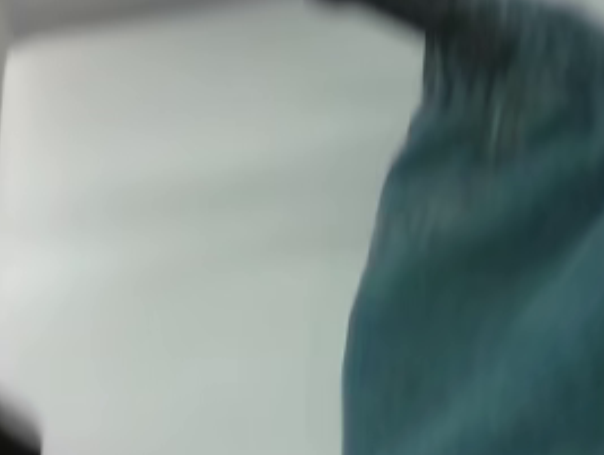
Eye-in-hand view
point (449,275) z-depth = 51.0 cm
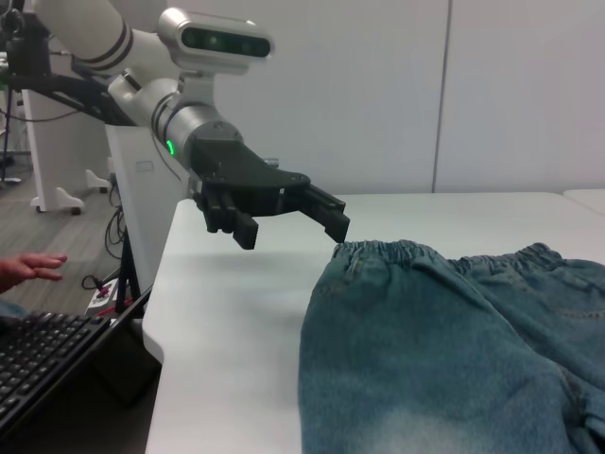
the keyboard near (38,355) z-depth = 78.1 cm
